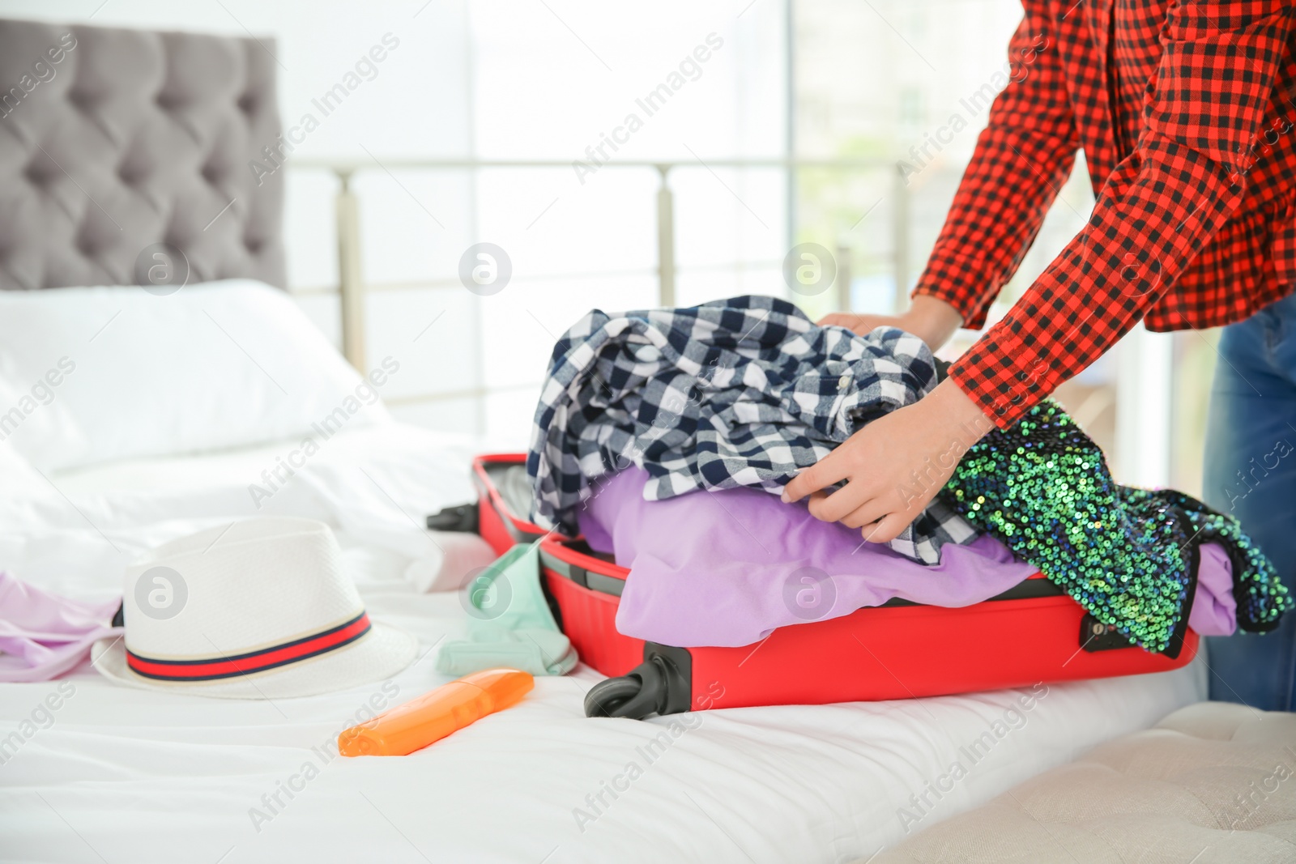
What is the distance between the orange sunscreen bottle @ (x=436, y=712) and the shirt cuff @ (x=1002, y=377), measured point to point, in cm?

55.5 cm

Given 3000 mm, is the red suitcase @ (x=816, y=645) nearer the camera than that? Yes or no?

yes

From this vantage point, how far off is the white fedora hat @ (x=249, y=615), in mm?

1337 mm

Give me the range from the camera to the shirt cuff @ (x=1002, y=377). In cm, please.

126.3 cm

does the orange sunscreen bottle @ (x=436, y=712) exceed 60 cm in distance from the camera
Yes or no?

yes

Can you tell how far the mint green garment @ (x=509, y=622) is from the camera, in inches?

56.3 in

